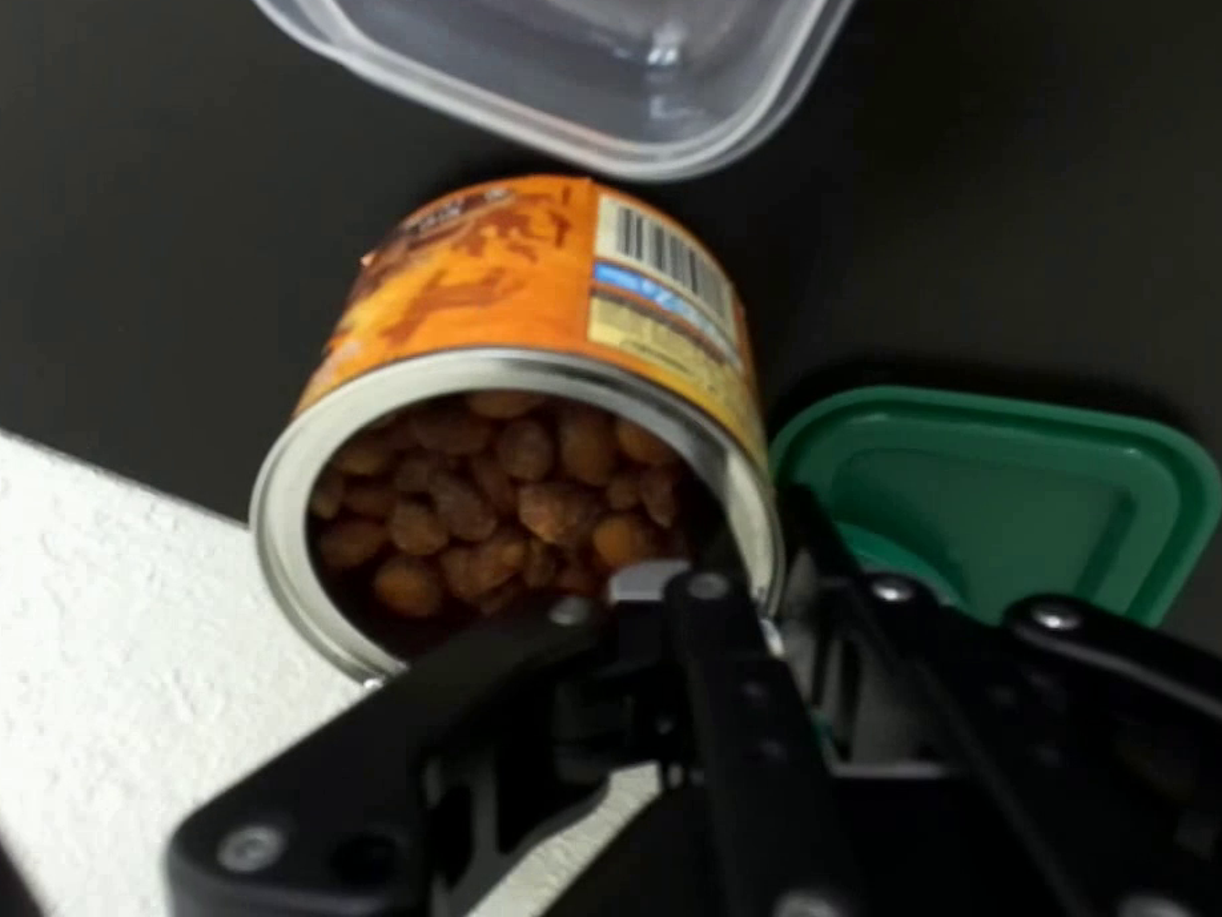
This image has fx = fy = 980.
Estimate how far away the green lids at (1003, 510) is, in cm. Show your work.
Actual size ≈ 8.5 cm
Opposite edges: (788, 479), (1210, 540)
Size in pixels = √((1210 − 788)² + (540 − 479)²) = 426 px
Depth = focal length × actual size / size in pixels = 980 × 8.5 / 426 = 19.6 cm
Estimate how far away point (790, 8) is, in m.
0.140
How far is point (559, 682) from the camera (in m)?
0.112
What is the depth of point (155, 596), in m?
0.293
